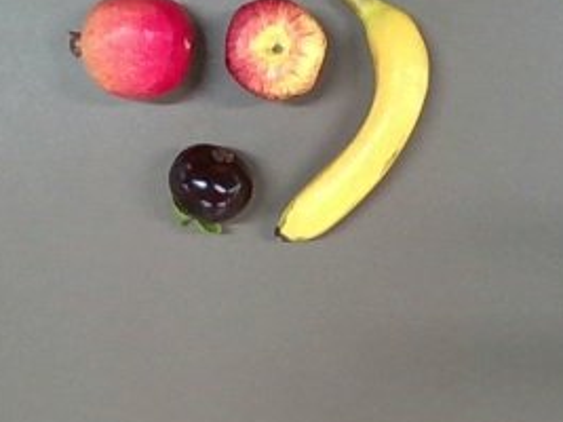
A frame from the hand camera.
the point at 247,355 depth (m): 0.65
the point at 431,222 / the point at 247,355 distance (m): 0.18
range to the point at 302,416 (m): 0.66
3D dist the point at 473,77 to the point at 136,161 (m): 0.26
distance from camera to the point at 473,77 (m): 0.62
